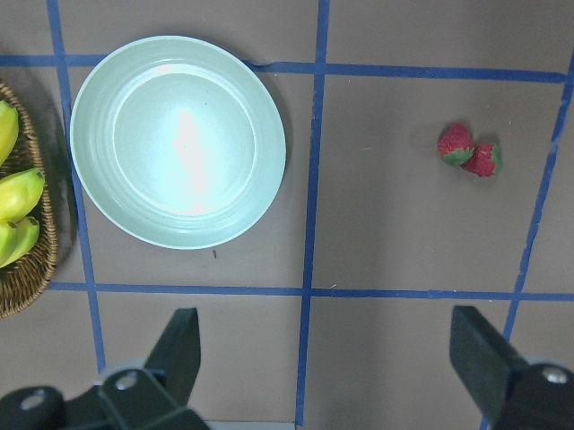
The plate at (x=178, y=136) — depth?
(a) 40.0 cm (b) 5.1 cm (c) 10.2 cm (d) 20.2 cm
(a) 40.0 cm

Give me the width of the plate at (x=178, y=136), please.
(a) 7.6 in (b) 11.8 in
(a) 7.6 in

